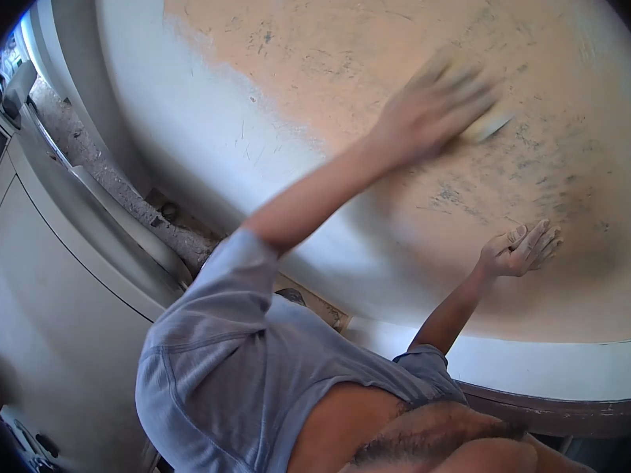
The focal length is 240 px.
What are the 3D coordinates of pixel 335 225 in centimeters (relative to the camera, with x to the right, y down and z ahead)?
(4.7, -2.6, 58.6)

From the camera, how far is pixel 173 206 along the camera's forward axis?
1601 mm

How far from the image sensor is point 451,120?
18.3 cm

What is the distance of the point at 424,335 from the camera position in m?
0.432

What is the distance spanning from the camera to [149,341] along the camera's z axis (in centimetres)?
14.6

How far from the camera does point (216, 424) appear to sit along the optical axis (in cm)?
12.1

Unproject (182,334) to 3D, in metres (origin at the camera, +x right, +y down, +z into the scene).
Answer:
(-0.106, 0.078, 0.159)

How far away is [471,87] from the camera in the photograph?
0.159 m

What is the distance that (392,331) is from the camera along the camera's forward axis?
1.259 m

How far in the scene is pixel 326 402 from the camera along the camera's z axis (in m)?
0.165

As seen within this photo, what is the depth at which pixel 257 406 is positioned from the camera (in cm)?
14.5

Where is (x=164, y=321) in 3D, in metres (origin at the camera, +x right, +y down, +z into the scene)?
(-0.127, 0.071, 0.165)
